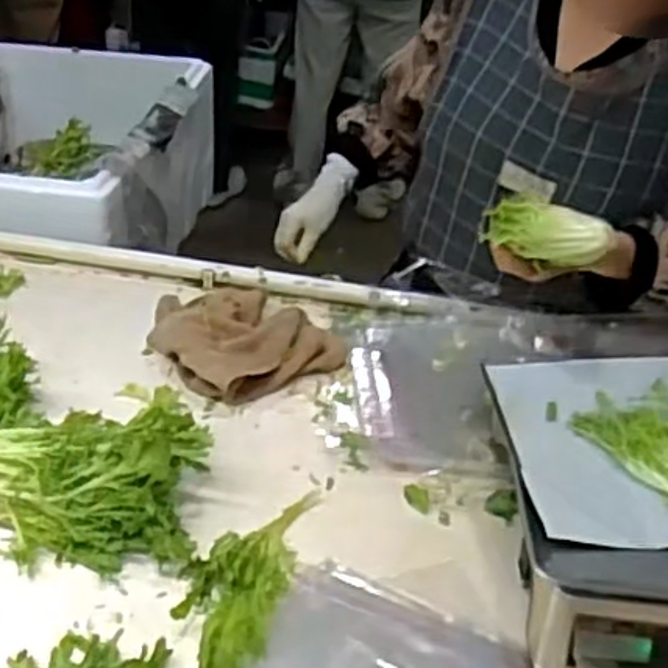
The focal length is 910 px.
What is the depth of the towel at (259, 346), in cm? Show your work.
Opposite edges: (157, 302), (344, 364)
Real span ≈ 22.9 cm
Apparent span = √((344 - 157)² + (364 - 302)²) = 197 px
Distance = focal length · real span / apparent span = 910 · 22.9 / 197 = 105.8 cm
